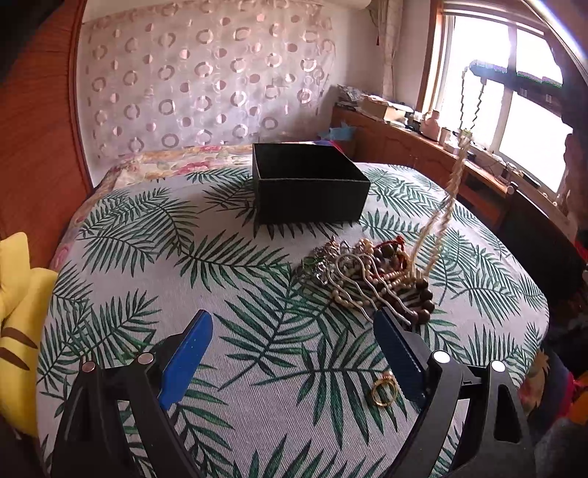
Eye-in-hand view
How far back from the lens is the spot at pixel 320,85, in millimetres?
About 1769 millimetres.
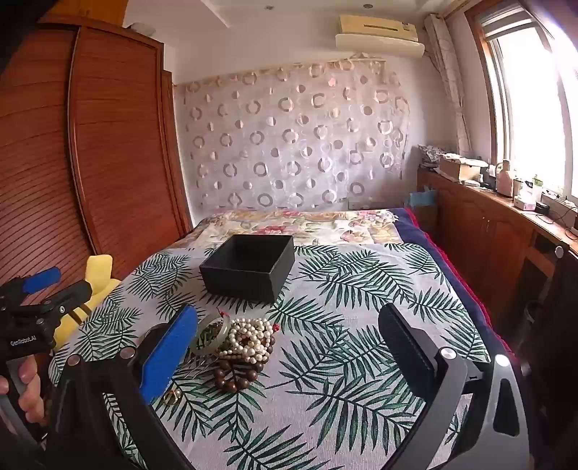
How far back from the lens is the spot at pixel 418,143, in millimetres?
About 1811 millimetres.
